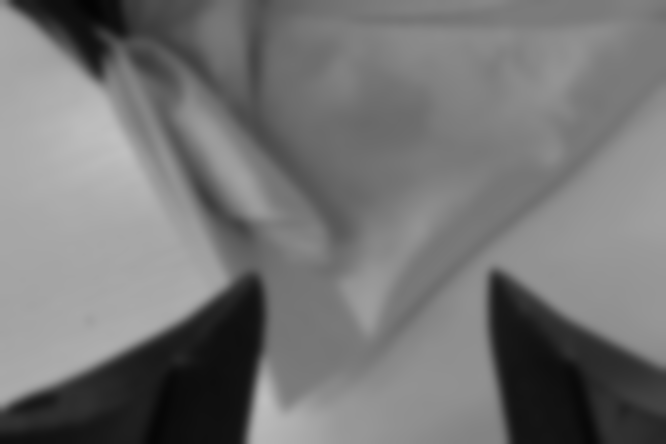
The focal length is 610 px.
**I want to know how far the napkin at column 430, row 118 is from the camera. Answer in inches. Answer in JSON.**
{"result_in": 9.6}

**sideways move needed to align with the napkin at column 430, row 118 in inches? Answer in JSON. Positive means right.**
{"right_in": 0.9}

